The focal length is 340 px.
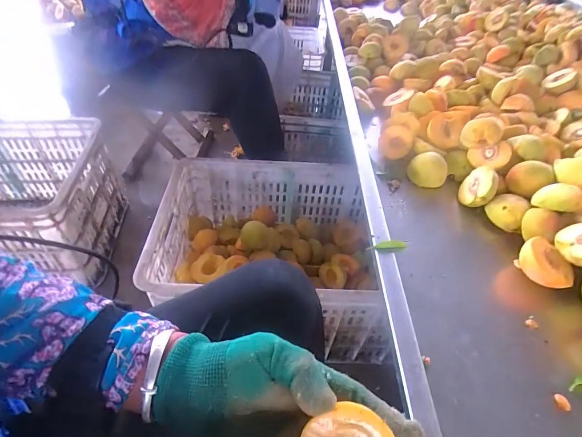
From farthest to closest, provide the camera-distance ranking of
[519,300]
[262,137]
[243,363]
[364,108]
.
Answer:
1. [262,137]
2. [364,108]
3. [519,300]
4. [243,363]

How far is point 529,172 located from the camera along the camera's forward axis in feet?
1.63

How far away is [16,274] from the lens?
0.25 m

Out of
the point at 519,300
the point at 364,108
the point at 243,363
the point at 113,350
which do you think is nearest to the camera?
the point at 243,363

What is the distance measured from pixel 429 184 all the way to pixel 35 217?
0.71 m

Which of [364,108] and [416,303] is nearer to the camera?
[416,303]

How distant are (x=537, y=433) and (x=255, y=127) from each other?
906mm

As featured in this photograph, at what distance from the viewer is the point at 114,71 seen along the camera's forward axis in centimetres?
106.4

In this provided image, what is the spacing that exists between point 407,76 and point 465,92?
0.13 metres

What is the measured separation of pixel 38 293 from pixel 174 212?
1.563ft

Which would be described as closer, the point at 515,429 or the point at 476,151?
the point at 515,429

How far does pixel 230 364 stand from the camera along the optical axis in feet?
0.70

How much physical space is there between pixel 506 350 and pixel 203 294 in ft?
1.08

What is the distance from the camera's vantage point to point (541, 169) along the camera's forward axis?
49.1 centimetres

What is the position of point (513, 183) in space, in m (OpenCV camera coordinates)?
(0.332, -0.052, 0.507)

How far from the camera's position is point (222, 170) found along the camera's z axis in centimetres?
79.2

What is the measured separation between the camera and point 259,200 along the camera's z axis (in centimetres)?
85.3

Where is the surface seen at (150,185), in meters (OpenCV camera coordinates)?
(-0.459, -0.107, 1.117)

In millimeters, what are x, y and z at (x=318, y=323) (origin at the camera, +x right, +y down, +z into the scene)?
(28, 108, 348)

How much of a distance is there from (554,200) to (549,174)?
47mm

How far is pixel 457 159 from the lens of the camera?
0.58 metres

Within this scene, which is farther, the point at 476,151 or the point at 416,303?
the point at 476,151

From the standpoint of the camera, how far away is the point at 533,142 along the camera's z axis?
1.756 feet
